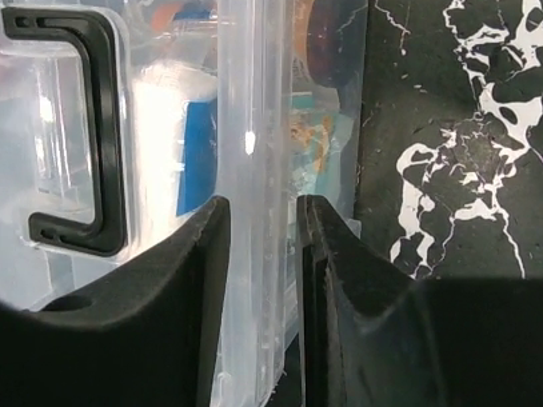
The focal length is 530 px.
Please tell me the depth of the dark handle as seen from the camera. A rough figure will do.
158 millimeters.

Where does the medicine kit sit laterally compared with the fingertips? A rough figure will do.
45 millimeters to the left.

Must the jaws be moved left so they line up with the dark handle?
Yes.

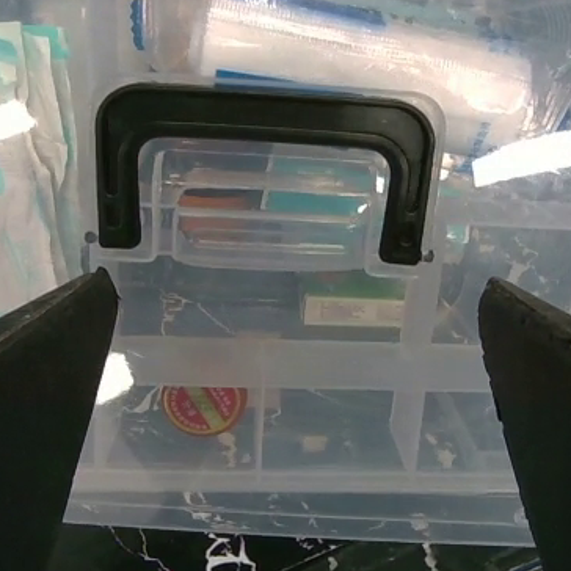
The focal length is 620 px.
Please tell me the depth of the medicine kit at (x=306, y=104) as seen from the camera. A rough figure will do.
141 millimeters.

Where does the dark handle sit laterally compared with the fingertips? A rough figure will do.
35 millimeters to the left.

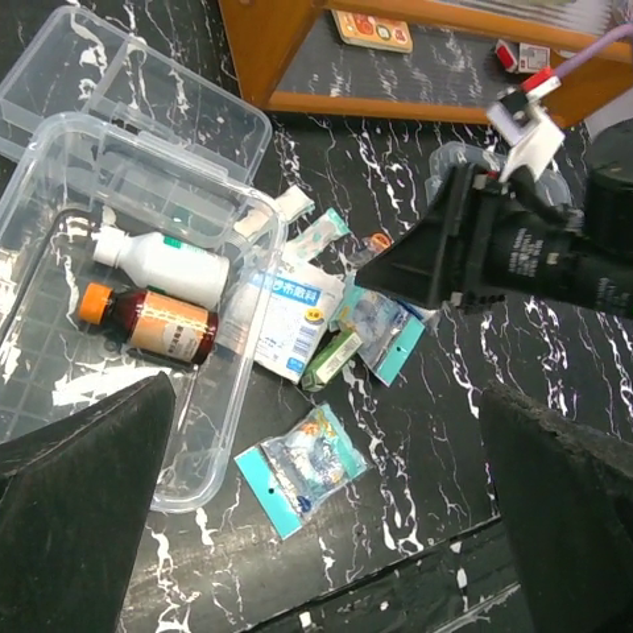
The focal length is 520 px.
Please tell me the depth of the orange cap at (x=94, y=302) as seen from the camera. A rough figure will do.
372 millimeters.

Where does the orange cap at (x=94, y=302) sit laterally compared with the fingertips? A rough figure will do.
169 millimeters to the left.

